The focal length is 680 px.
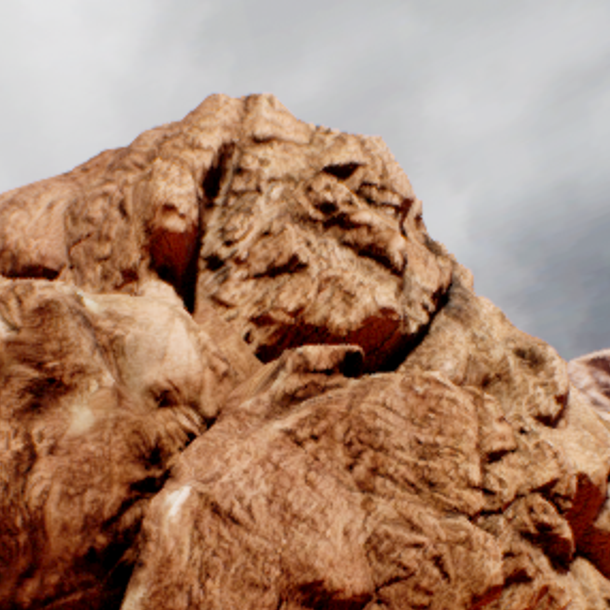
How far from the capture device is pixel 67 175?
3082 centimetres

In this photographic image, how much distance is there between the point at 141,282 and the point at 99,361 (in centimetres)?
586

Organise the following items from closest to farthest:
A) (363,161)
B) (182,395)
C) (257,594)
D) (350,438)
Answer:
(257,594), (350,438), (182,395), (363,161)

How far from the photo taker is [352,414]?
1931cm

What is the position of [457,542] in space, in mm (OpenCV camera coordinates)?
(4012, 6246, 16952)

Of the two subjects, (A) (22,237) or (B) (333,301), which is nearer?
(B) (333,301)

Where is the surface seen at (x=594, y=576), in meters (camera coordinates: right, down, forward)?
(10.36, 9.68, 22.68)

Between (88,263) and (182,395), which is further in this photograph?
(88,263)

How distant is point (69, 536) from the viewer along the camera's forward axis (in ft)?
49.3

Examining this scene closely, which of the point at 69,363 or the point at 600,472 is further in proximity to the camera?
the point at 600,472

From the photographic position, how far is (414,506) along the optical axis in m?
17.6

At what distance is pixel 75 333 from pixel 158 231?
261 inches

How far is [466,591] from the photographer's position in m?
16.6

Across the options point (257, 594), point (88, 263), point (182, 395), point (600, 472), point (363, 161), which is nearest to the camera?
point (257, 594)

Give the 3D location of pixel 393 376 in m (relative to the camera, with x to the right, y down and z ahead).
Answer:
(2.89, 2.43, 22.19)

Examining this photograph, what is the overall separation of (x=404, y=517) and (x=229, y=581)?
16.0 feet

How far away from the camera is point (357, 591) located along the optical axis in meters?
16.5

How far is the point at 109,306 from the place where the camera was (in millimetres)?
19667

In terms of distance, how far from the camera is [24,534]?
13999 millimetres

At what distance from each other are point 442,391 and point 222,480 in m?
6.90

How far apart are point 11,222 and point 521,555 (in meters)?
21.3

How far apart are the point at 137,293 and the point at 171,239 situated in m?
2.05

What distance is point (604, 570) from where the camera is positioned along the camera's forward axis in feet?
78.0
